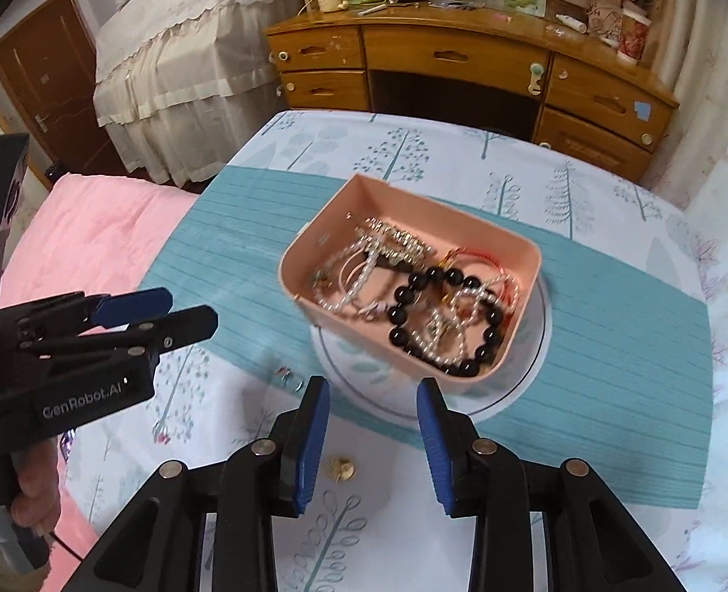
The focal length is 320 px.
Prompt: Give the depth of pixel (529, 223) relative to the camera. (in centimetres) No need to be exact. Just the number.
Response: 28

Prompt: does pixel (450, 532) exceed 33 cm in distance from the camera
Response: no

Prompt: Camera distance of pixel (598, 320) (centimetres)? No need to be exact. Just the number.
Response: 22

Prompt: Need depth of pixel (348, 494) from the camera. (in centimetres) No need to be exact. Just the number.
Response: 19

